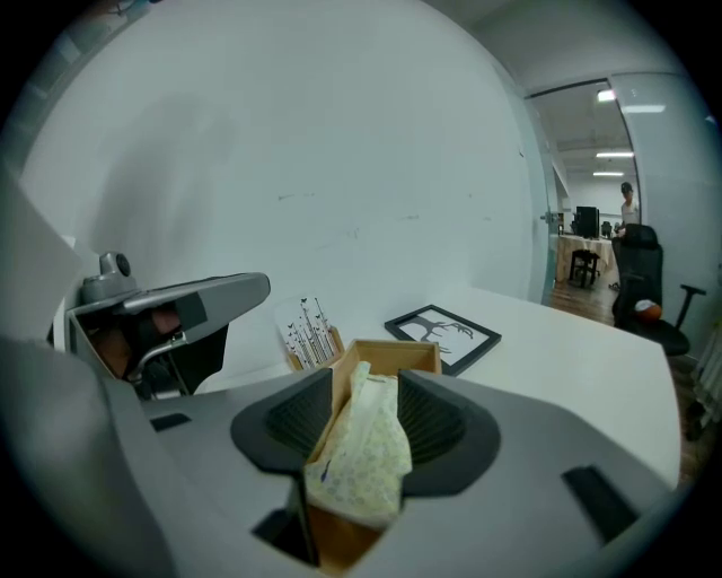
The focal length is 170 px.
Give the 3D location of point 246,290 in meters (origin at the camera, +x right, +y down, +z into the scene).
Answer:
(-0.081, 0.003, 0.106)

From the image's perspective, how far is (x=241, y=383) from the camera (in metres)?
0.265

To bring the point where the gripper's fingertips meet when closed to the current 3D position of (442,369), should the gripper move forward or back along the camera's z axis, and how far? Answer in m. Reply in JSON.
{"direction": "forward", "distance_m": 0.121}

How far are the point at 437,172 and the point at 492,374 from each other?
1.540 feet

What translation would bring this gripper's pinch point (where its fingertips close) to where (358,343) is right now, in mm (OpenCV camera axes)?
(1, 26, 123)

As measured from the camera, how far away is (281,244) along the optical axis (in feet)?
0.911

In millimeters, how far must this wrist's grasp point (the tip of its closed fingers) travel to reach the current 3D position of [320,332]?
210

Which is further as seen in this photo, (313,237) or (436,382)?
(313,237)

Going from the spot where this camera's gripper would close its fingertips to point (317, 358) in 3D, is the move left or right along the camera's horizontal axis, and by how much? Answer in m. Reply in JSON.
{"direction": "left", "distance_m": 0.073}

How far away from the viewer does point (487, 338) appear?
10.26 inches

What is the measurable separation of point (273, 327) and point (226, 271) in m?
0.134

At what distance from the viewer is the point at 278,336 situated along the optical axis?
0.998 ft

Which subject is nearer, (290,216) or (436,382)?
(436,382)

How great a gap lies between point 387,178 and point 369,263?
0.626 feet

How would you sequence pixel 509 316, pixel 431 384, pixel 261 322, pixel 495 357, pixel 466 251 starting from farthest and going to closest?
pixel 466 251 → pixel 509 316 → pixel 261 322 → pixel 495 357 → pixel 431 384

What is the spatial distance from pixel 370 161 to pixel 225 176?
10.97 inches

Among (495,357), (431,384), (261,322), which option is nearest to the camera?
(431,384)

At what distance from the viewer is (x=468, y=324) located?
0.311 meters

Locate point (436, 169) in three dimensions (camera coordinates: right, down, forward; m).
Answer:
(0.195, -0.309, 0.377)

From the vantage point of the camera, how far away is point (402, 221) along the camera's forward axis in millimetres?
365

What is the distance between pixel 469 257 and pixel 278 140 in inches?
23.04

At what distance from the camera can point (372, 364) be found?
0.230 m

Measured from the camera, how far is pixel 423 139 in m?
0.345

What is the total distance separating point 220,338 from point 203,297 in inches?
2.19

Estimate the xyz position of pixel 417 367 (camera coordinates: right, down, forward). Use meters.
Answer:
(0.073, 0.106, 0.206)

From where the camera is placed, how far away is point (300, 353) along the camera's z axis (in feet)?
0.889

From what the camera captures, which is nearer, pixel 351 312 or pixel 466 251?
pixel 351 312
